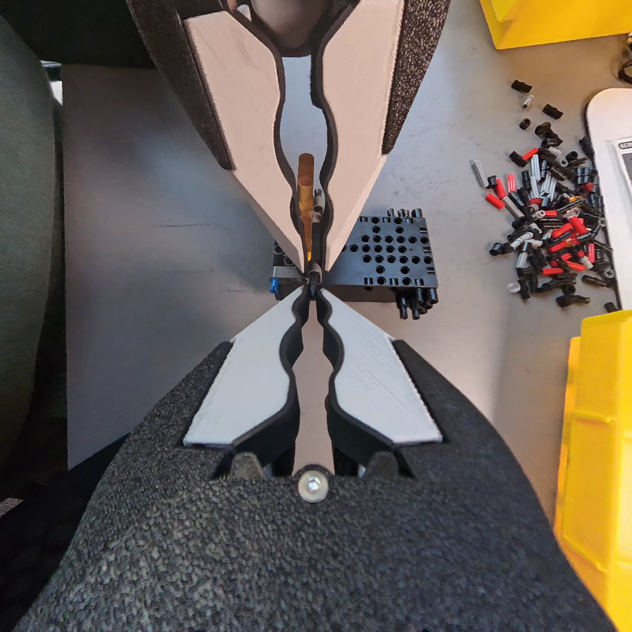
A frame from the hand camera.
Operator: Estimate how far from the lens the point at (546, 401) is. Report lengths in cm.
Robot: The camera is 19.8 cm from the point at (546, 401).
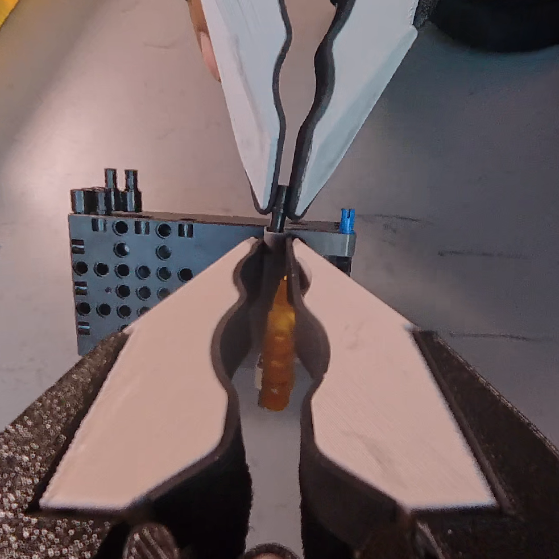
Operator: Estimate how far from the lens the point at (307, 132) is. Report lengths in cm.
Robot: The camera is 13.7 cm from the point at (307, 132).
